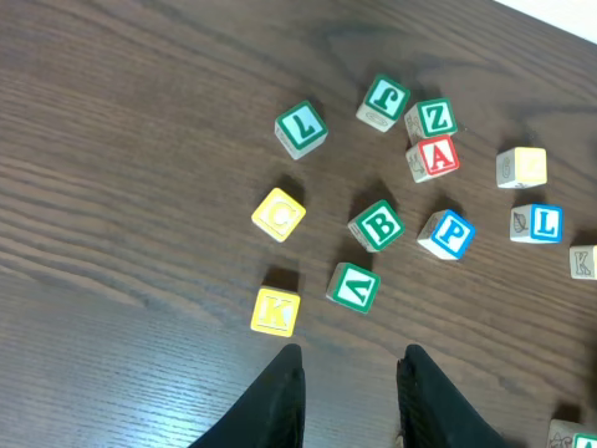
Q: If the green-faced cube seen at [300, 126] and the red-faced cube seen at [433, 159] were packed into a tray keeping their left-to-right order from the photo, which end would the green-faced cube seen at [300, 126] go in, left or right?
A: Left.
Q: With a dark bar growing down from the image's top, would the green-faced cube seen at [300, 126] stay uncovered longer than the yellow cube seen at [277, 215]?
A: No.
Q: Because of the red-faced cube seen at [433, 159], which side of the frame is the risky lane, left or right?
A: Right.
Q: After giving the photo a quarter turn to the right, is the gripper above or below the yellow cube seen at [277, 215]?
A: Below.
